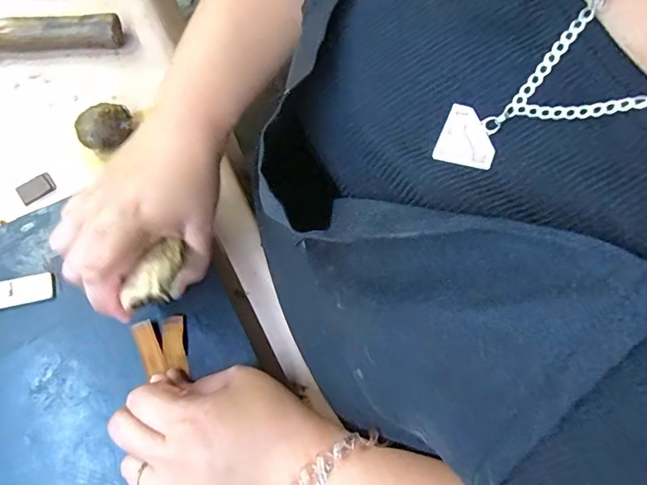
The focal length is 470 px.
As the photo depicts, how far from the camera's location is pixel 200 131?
0.31m

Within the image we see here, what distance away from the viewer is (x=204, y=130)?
313 millimetres

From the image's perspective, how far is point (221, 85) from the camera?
0.32 m

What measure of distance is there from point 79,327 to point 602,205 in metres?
0.33

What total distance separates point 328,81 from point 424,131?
47 mm

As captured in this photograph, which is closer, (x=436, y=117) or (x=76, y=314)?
(x=436, y=117)

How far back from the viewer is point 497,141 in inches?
6.30

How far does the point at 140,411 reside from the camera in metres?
0.27

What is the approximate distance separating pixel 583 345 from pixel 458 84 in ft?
0.31

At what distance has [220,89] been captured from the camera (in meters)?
0.32

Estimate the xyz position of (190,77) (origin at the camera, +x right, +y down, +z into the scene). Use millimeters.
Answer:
(-91, -112, 312)

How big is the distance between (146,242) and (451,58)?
8.30 inches

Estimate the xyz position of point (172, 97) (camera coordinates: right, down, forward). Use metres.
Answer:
(-0.103, -0.099, 0.311)

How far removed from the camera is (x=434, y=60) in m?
0.17

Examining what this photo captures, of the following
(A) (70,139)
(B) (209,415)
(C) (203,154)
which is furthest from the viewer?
(A) (70,139)

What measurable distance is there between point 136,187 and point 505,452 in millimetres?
250

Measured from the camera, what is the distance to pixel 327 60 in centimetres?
19.0

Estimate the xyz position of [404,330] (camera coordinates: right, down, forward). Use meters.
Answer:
(0.030, 0.033, 0.176)

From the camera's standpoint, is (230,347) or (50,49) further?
(50,49)

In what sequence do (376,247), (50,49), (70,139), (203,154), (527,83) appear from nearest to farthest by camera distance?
1. (527,83)
2. (376,247)
3. (203,154)
4. (70,139)
5. (50,49)

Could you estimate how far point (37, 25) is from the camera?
0.43 meters

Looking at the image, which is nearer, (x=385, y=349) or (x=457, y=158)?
(x=457, y=158)

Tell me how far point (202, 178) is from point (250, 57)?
91 millimetres
